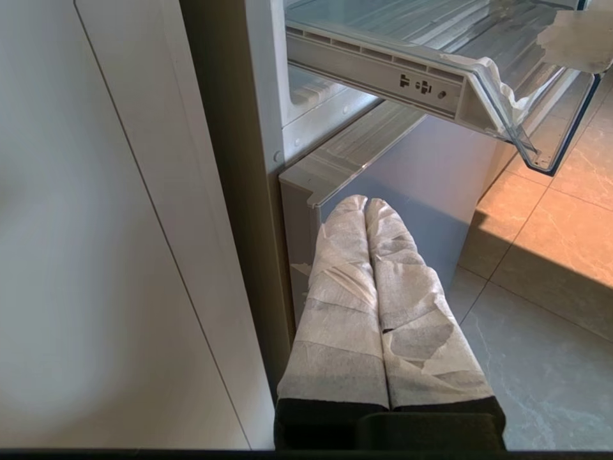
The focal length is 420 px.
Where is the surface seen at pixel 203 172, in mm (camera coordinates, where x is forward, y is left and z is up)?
(358, 87, 49)

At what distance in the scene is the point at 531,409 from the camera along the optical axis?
0.99 meters

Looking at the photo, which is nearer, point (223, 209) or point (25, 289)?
point (25, 289)

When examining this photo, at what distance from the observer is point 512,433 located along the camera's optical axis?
0.95m

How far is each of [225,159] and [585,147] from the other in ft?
6.20

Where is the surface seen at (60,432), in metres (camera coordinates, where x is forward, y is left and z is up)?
(0.351, 0.204, -0.169)

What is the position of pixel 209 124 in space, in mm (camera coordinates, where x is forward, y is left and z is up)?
(377, 86, 94)

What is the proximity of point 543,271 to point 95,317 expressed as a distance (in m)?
1.33

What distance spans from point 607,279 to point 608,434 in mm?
512

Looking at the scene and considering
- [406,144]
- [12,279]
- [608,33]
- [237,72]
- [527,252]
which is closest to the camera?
[608,33]

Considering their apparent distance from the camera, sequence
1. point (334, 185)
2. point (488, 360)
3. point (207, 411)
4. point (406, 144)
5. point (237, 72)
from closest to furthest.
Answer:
point (237, 72) < point (334, 185) < point (406, 144) < point (207, 411) < point (488, 360)

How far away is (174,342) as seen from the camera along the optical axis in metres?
0.42

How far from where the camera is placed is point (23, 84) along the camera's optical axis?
9.01 inches

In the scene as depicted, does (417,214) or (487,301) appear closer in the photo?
(417,214)

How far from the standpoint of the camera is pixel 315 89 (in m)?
0.41

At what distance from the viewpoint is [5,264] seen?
0.26 metres

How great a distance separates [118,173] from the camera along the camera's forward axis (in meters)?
0.29

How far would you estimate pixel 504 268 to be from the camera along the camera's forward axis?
51.04 inches

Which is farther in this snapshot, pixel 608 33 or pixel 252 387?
pixel 252 387

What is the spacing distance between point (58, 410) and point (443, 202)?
59.7 centimetres

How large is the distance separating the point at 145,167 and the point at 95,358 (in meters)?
0.17

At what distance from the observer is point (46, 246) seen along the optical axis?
0.905ft
